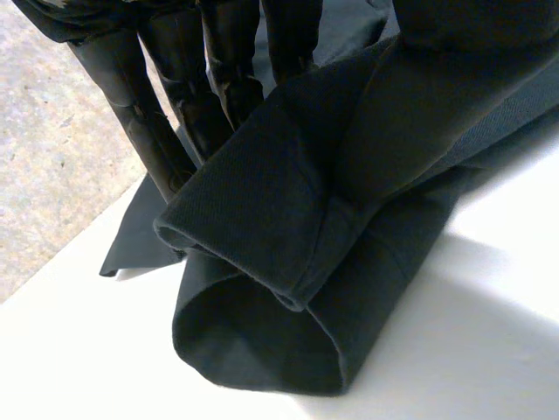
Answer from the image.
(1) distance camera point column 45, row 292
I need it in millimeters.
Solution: 470mm
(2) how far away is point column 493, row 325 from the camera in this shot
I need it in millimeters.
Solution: 155mm
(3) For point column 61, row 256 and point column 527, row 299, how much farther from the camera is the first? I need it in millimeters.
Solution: 395mm
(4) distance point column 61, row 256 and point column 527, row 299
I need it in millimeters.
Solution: 613mm
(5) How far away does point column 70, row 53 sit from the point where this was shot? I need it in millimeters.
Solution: 539mm
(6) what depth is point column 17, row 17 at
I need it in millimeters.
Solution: 501mm
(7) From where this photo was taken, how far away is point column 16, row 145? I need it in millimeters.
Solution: 527mm
